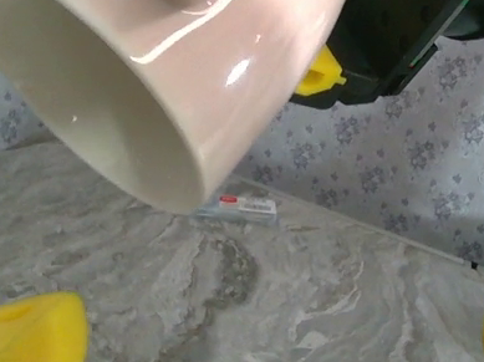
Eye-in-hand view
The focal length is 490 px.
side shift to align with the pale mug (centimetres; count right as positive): -2.6
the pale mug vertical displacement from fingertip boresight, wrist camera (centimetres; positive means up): 5.1
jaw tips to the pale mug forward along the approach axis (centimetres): 3.0
